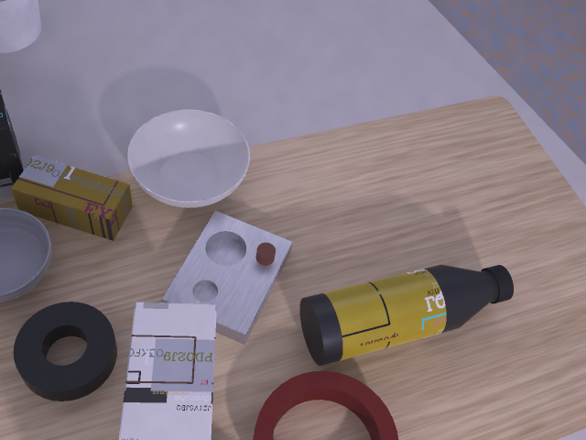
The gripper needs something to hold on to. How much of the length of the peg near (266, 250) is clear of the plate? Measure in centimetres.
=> 1.1
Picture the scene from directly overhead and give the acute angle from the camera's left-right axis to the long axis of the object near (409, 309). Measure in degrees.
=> 18
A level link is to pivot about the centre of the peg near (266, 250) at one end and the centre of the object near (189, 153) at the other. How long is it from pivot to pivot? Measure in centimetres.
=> 11.5
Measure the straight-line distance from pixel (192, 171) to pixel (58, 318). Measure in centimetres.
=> 18.5
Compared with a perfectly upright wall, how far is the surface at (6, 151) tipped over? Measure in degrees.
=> 0
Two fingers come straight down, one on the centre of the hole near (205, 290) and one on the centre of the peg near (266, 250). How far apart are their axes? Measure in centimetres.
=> 5.8
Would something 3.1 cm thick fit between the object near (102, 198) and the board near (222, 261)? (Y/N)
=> Y
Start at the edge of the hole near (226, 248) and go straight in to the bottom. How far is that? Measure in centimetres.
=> 1.2
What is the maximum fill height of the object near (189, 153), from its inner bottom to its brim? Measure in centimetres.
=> 3.2
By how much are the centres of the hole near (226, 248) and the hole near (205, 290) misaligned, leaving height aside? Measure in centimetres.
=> 4.4
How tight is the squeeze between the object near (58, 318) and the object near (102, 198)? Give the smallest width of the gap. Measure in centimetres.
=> 7.0
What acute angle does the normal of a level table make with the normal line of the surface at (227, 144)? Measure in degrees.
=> 50
